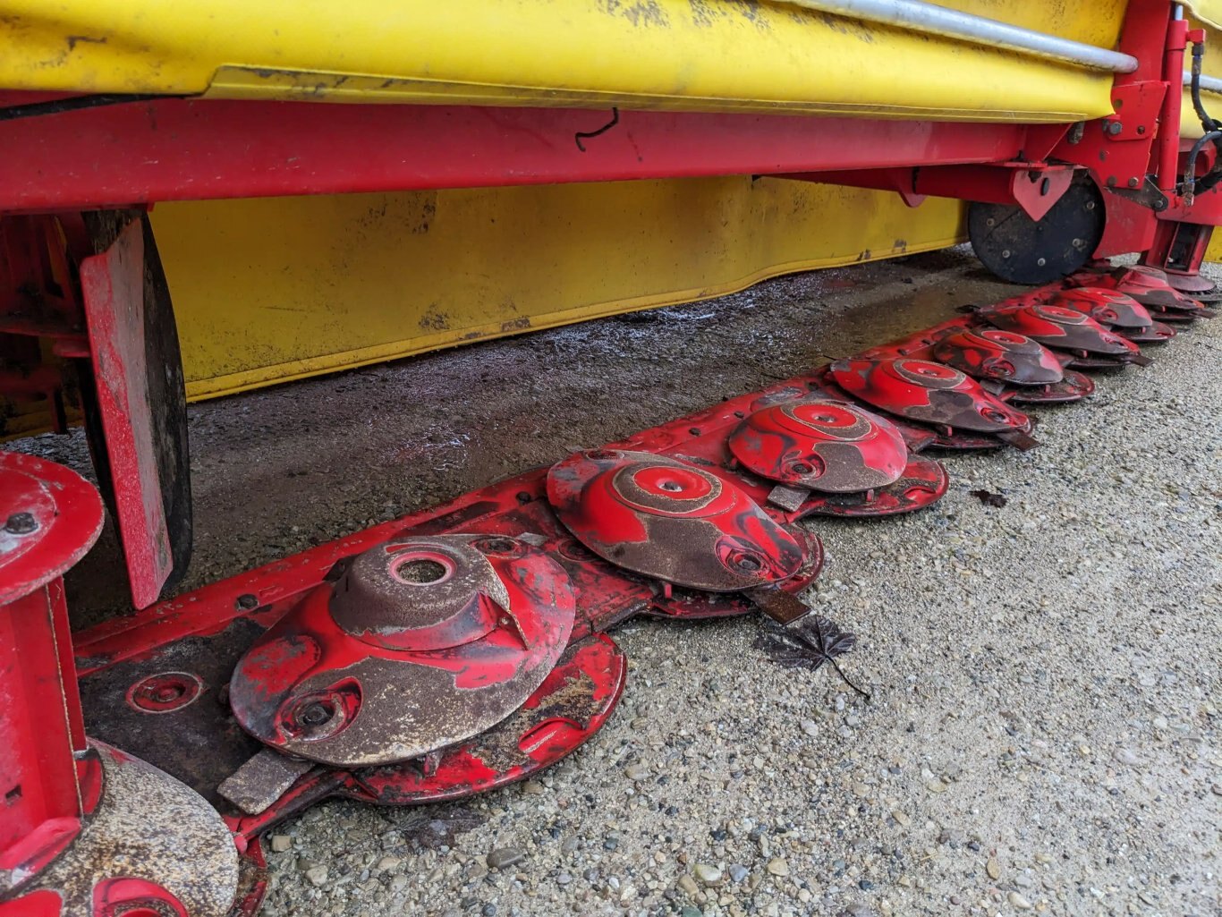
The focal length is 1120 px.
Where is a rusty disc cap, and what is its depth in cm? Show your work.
Location: (406, 649)
Endpoints: (237, 717), (570, 586)
Size in pixels = sqrt((570 - 237)^2 + (717 - 586)^2) = 358 px
Actual size: about 37.1 cm
Distance = focal length * actual size / size in pixels = 1120 * 37.1 / 358 = 116.1 cm
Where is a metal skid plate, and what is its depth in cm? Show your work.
Location: (479, 754)
Endpoints: (237, 836), (622, 685)
Size in pixels = sqrt((622 - 237)^2 + (836 - 685)^2) = 414 px
Actual size: about 43.0 cm
Distance = focal length * actual size / size in pixels = 1120 * 43.0 / 414 = 116.3 cm
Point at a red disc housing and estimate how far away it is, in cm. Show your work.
Location: (672, 520)
Endpoints: (547, 479), (800, 566)
Size in pixels = sqrt((800 - 547)^2 + (566 - 479)^2) = 268 px
Actual size: about 34.7 cm
Distance = focal length * actual size / size in pixels = 1120 * 34.7 / 268 = 145.0 cm
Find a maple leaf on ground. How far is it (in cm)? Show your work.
Location: (809, 644)
Endpoints: (761, 633), (869, 693)
Size in pixels = sqrt((869 - 761)^2 + (693 - 633)^2) = 124 px
Actual size: about 15.5 cm
Distance = focal length * actual size / size in pixels = 1120 * 15.5 / 124 = 140.0 cm
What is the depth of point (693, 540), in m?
1.422
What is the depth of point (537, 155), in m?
1.200
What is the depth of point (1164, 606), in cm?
153.1
